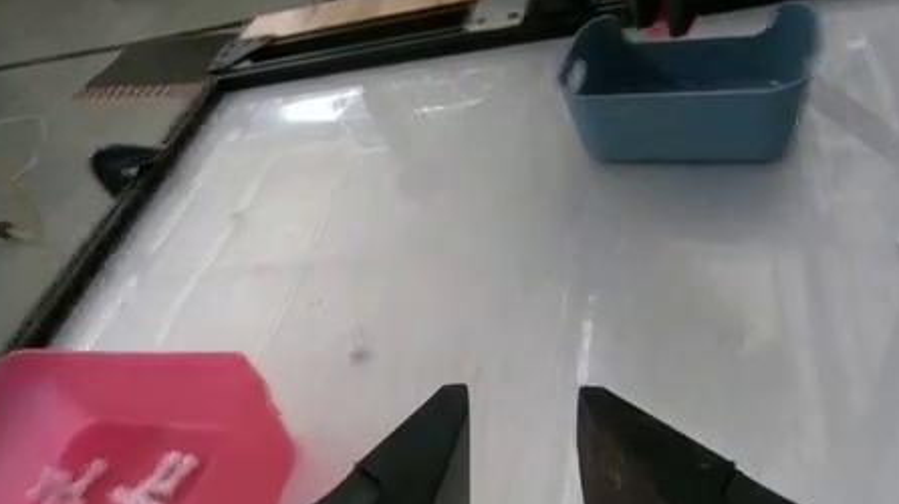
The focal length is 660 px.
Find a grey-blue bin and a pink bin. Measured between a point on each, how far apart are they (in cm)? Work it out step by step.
Grey-blue bin: at (676, 101), depth ≈ 38.4 cm
Pink bin: at (63, 408), depth ≈ 40.2 cm
Gap across the image ≈ 41.7 cm
Depth gap = 40.2 - 38.4 = 1.8 cm
Straight-line distance = √(gap across the image² + depth gap²) = √(41.7² + 1.8²) = 41.7 cm
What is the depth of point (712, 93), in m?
0.374
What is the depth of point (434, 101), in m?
0.564
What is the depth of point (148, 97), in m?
2.854
